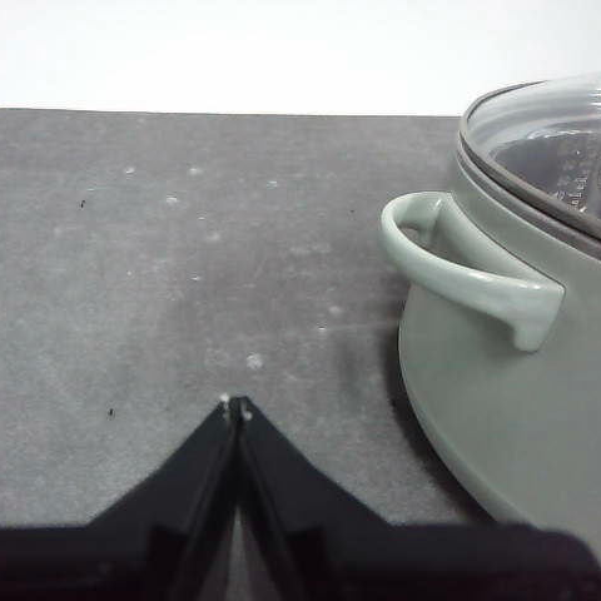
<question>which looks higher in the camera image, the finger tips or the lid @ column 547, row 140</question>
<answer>The lid @ column 547, row 140 is higher in the camera image.</answer>
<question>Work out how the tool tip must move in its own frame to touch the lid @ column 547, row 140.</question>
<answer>It's 159 mm to the right, 46 mm up and 186 mm forward in the gripper's frame.</answer>
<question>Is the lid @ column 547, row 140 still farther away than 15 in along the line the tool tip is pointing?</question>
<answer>No</answer>
